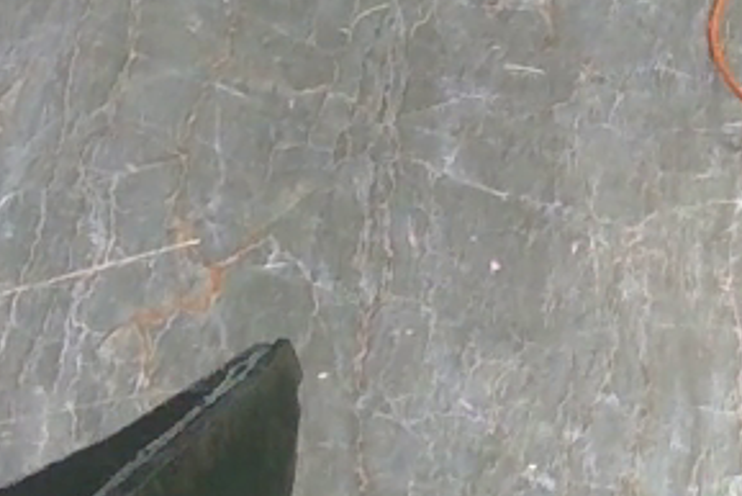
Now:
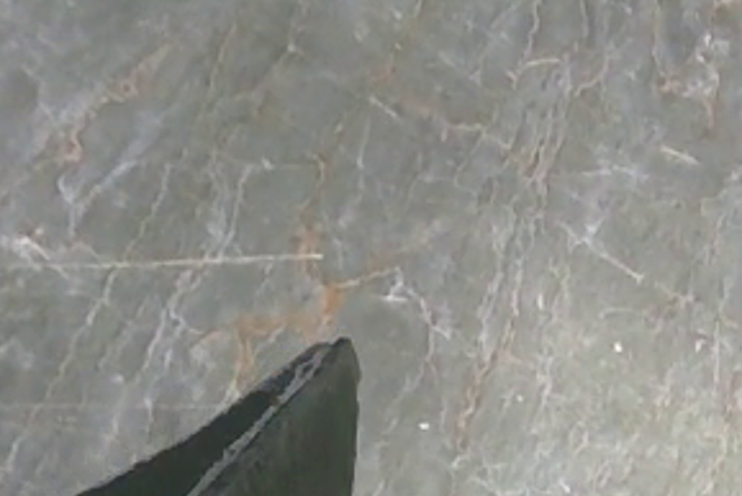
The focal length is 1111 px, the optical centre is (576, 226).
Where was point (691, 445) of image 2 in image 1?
[583, 343]
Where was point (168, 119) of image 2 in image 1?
[34, 148]
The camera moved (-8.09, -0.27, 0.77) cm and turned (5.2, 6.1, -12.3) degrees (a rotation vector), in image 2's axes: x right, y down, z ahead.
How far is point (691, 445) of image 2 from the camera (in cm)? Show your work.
Match in image 1: (583, 343)
Lens distortion: small
Without the rotation = (583, 343) rotated by (-5.2, -6.1, 12.3) degrees = (428, 433)
Shift in x = 428 - 691 = -263 px
Pixels from centre = 428 - 576 = -148 px
Depth = (focal length * move right - pixels from centre * move ahead) / shift = (1111 * (-8.09) - (-148) * 0.77) / (-263) = (-8987.99 - (-113.96)) / (-263) = -8874.03 / (-263) = 33.7 cm
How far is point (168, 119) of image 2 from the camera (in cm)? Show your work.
Match in image 1: (34, 148)
Lens distortion: small
Without the rotation = (34, 148) rotated by (-5.2, -6.1, 12.3) degrees = (-95, 114)
Shift in x = -95 - 168 = -263 px
Pixels from centre = -95 - 576 = -671 px
Depth = (focal length * move right - pixels from centre * move ahead) / shift = (1111 * (-8.09) - (-671) * 0.77) / (-263) = (-8987.99 - (-516.67)) / (-263) = -8471.32 / (-263) = 32.2 cm
